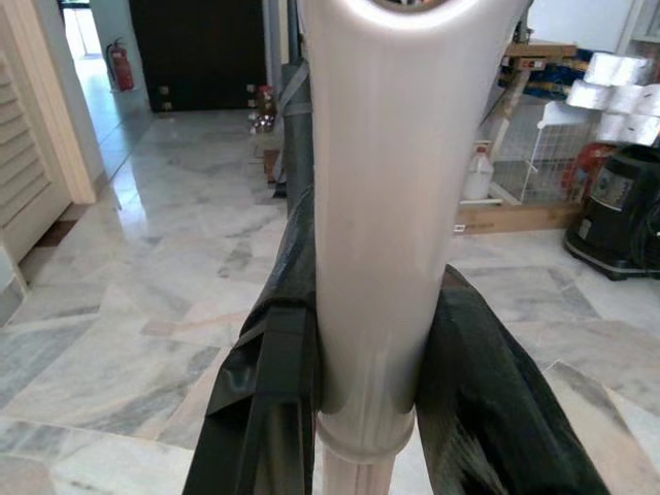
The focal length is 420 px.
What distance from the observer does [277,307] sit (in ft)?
0.231

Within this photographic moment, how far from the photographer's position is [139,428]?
0.955 meters

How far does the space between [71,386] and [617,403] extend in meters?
1.374

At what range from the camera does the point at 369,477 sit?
4.01 inches

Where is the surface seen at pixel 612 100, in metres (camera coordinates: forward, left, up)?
(1.563, -1.041, 0.548)

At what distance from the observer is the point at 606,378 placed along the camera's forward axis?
1.110 metres

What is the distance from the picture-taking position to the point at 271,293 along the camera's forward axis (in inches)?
2.93

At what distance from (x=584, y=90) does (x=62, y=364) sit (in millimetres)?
1969

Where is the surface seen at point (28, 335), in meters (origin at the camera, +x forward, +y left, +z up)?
(1.200, 0.886, -0.259)

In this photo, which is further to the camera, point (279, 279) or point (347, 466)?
point (347, 466)

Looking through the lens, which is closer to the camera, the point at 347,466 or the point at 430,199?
the point at 430,199

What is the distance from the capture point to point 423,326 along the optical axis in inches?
2.75

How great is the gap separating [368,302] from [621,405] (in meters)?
1.267

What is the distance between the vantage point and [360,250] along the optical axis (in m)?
0.061

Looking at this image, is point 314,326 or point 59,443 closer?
point 314,326

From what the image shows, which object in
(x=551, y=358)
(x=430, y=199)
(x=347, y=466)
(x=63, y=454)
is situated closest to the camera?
(x=430, y=199)

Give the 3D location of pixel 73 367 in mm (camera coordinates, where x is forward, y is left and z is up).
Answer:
(1103, 694, -323)

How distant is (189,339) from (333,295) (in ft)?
4.061

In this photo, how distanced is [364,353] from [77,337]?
4.504 ft

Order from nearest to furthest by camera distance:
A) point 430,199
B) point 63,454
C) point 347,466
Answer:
point 430,199
point 347,466
point 63,454

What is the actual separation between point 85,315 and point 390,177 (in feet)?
4.807

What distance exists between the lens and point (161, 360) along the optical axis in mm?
1130

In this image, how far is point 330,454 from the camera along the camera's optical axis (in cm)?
10.0
